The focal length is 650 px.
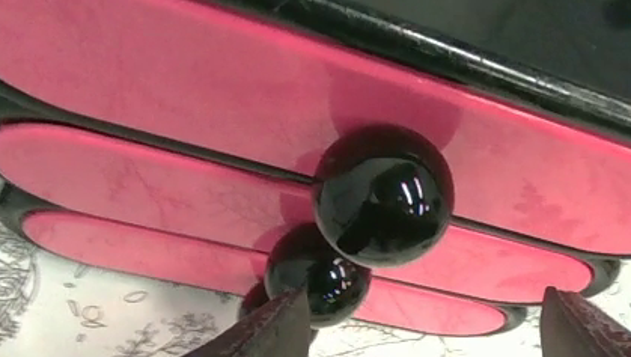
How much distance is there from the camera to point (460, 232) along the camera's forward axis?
0.178 meters

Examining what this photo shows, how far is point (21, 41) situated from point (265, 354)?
2.87 inches

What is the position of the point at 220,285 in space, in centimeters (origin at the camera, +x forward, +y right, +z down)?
(24.7, -3.4, 4.0)

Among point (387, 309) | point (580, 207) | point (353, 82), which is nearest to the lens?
point (353, 82)

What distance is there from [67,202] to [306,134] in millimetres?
83

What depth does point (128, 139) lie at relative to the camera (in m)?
0.159

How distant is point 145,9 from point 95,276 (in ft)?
0.573

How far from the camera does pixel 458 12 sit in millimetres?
121

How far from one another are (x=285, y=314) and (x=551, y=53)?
2.87 inches

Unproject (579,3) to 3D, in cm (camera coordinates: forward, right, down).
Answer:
(13.1, 5.5, -3.7)

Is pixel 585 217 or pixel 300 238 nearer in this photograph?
pixel 585 217

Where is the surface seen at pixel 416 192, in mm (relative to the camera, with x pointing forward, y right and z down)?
(134, 21, 3)

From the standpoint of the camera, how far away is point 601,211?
0.496 ft

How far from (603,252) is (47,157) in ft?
0.485

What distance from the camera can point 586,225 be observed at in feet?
0.521

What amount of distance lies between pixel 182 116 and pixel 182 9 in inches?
1.35

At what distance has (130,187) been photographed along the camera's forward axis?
180 mm

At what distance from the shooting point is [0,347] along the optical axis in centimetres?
25.2

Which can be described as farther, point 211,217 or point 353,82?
point 211,217

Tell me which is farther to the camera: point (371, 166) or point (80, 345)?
point (80, 345)

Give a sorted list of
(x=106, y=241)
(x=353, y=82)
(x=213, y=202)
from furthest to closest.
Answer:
(x=106, y=241) > (x=213, y=202) > (x=353, y=82)

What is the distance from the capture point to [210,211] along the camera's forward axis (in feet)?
0.616

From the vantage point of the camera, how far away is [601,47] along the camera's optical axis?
12.7 cm
